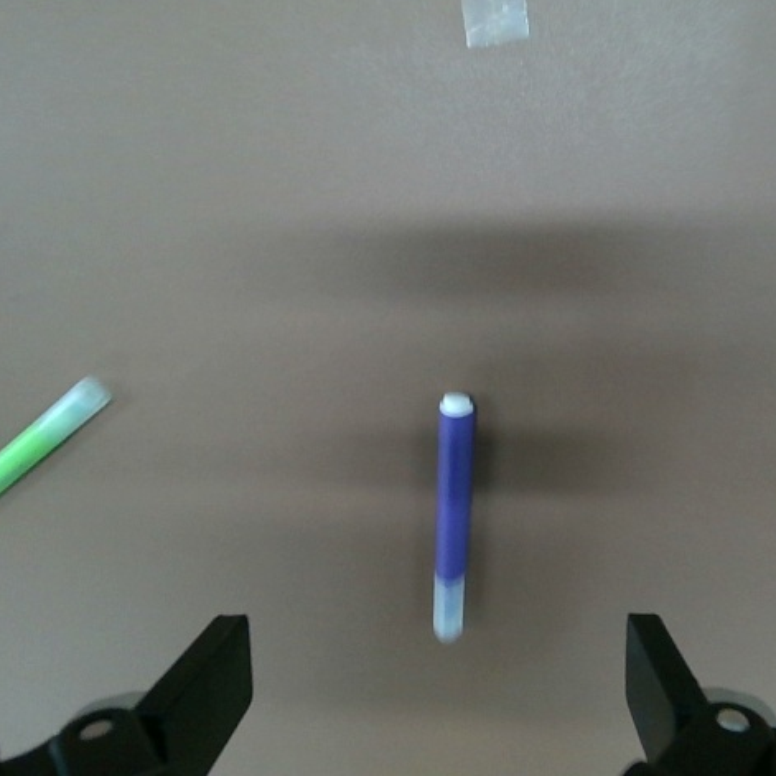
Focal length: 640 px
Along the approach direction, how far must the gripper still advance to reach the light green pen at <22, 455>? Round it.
That'd be 6 inches.

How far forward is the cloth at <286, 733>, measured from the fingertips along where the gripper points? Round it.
I'd need a view that shows the cloth, and this one doesn't.

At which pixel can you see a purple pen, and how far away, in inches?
<453, 513>, 12 inches

